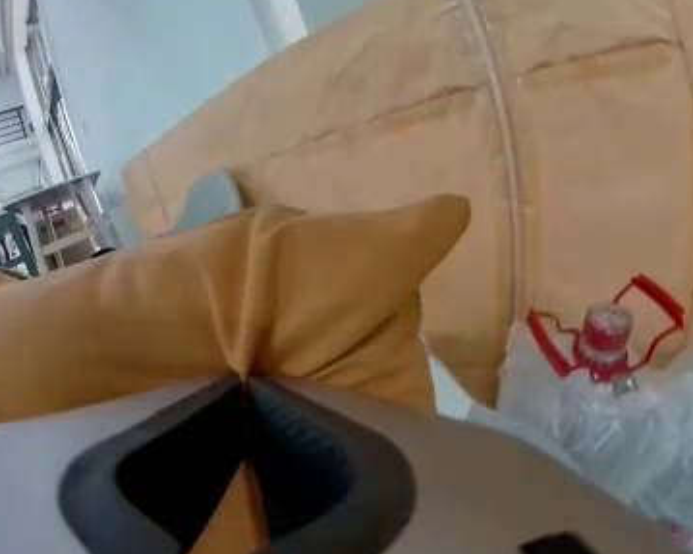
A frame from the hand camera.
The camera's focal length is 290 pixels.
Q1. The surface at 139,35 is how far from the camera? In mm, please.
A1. 714 mm, roughly.

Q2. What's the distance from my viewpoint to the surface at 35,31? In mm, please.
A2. Its depth is about 1948 mm.

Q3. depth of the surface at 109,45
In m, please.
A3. Somewhere near 0.817 m.

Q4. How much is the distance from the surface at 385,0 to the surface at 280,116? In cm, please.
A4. That's roughly 34.0 cm.

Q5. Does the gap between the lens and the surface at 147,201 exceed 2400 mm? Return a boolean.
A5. false

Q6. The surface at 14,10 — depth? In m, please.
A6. The surface at 14,10 sits about 1.396 m away.

